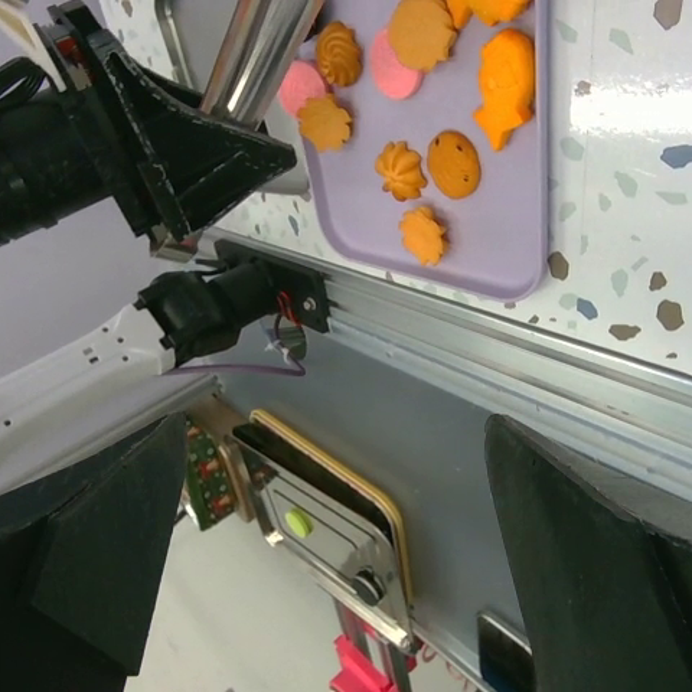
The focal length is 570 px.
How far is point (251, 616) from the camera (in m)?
2.383
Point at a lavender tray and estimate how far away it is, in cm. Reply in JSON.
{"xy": [496, 227], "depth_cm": 37.4}
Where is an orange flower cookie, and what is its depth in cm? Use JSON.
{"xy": [339, 64], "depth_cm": 39.0}
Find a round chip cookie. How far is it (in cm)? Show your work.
Pixel: (454, 166)
Edge pixels: (454, 131), (454, 198)
Apparent size = 198 - 131 = 67 px
True size ≈ 4.2 cm
Distance from the camera = focal length × true size / apparent size = 570 × 4.2 / 67 = 35.7 cm
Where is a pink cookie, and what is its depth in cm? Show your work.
Pixel: (397, 80)
Edge pixels: (372, 47), (411, 94)
Apparent size = √((411 - 372)² + (94 - 47)²) = 61 px
True size ≈ 4.1 cm
Distance from the camera = focal length × true size / apparent size = 570 × 4.1 / 61 = 38.3 cm
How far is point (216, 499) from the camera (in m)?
0.931
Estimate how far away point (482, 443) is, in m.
0.494
